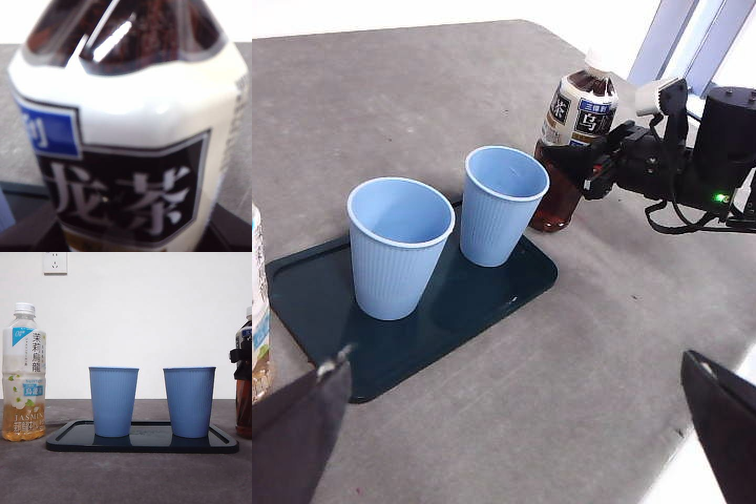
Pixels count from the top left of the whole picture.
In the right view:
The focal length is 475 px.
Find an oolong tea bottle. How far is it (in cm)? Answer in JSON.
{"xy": [578, 138], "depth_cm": 50.9}
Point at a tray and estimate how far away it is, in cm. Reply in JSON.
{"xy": [489, 304], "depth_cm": 48.2}
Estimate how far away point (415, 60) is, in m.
0.820
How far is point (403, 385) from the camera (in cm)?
39.8
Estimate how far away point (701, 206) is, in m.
0.480
